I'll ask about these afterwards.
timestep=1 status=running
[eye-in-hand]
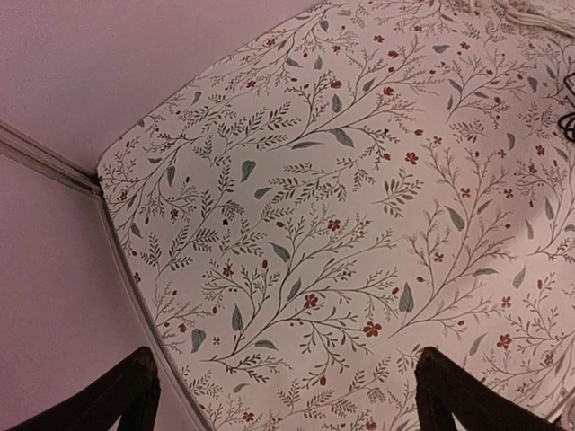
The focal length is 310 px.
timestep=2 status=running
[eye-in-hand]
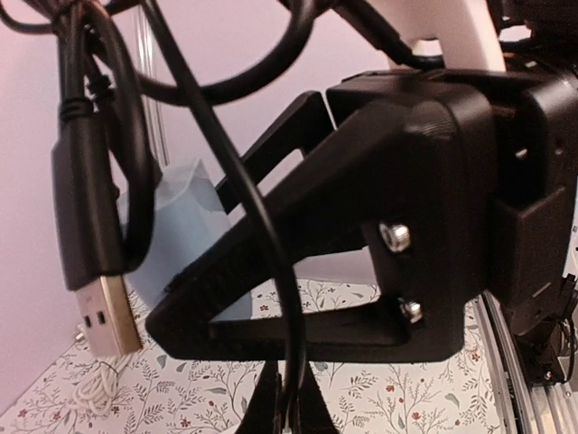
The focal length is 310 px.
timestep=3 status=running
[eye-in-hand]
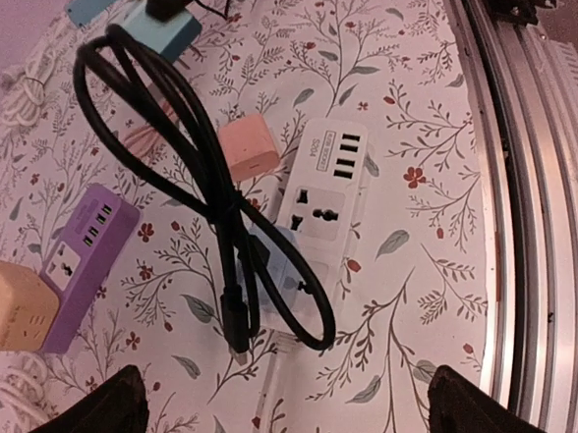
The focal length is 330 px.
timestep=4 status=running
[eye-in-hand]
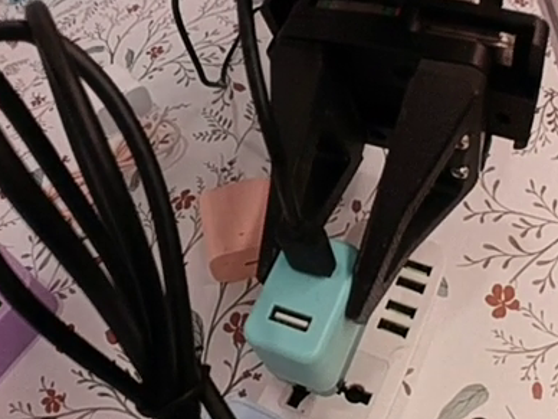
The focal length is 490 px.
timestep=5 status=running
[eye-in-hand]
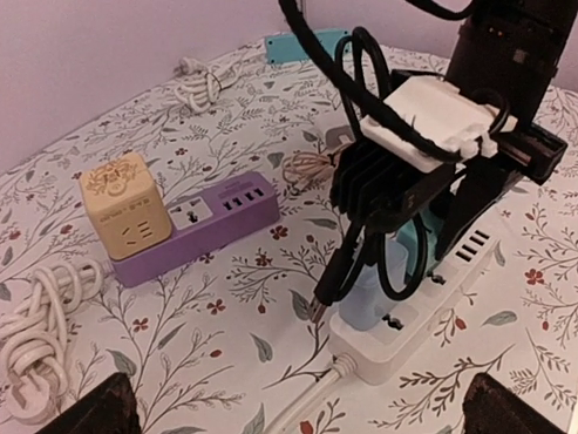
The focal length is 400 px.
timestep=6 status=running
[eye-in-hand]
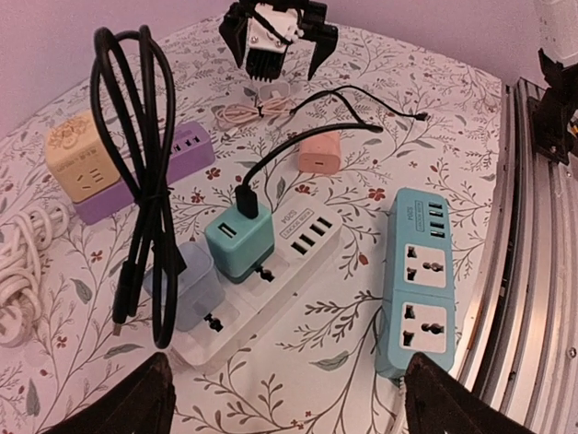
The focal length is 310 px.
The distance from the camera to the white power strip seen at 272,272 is 217 millimeters.
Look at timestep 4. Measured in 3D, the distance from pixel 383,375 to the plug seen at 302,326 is 97 millimeters.
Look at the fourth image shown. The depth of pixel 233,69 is 352 millimeters.
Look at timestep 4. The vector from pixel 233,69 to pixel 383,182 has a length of 240 millimeters.
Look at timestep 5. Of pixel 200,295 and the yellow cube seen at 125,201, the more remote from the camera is pixel 200,295.
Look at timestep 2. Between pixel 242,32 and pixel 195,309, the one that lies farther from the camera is pixel 242,32.
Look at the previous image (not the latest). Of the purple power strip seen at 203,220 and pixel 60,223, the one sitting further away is pixel 60,223.
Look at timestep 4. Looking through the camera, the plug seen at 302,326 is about 136 millimeters away.
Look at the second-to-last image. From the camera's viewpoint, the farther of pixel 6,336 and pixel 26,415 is pixel 6,336.
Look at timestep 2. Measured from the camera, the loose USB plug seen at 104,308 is 50 millimeters away.
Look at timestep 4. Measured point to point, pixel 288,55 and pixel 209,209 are 108 millimeters apart.
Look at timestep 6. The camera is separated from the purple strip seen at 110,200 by 274 millimeters.
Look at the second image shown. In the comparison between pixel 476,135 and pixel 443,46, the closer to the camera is pixel 476,135.
